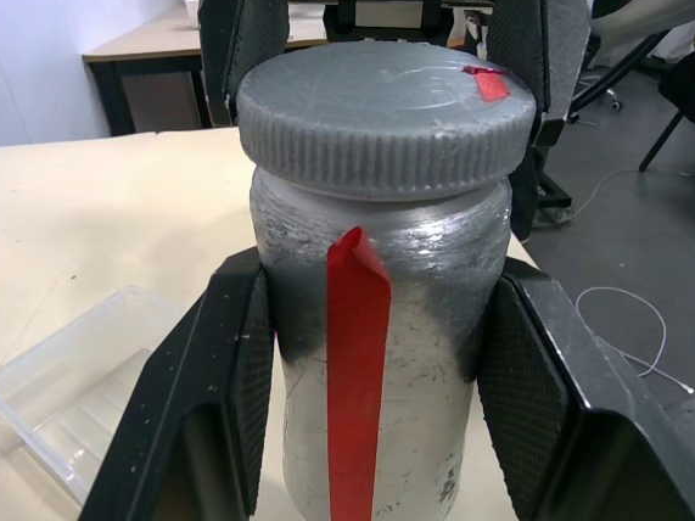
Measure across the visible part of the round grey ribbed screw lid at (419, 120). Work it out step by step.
Real span ≈ 4.3 cm
Edge pixels: (239, 120), (532, 120)
Span in pixels = 532 - 239 = 293 px
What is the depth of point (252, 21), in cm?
9.2
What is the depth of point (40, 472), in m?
0.248
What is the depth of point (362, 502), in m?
0.092
